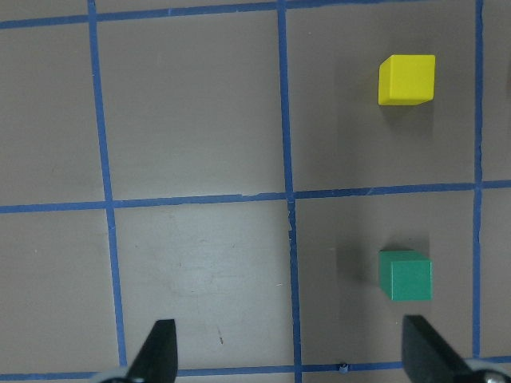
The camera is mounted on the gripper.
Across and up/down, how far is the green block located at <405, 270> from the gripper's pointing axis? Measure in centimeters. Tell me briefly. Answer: Go 16 centimeters to the right and 7 centimeters down.
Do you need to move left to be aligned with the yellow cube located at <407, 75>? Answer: no
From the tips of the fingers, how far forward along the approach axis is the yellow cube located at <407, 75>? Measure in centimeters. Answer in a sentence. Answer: Moving straight along its axis, the tool tip reaches the level of the yellow cube located at <407, 75> after 28 centimeters.
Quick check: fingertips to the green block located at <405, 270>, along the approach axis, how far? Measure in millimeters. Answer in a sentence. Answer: Measured along the approach axis, the fingertips are short of the green block located at <405, 270> by 273 millimeters.
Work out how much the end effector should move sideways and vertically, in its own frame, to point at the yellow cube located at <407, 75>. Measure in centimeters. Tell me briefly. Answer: You'd move 15 centimeters to the right and 16 centimeters up.
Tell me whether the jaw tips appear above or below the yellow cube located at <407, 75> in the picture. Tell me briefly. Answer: The jaw tips appear below the yellow cube located at <407, 75> in the picture.
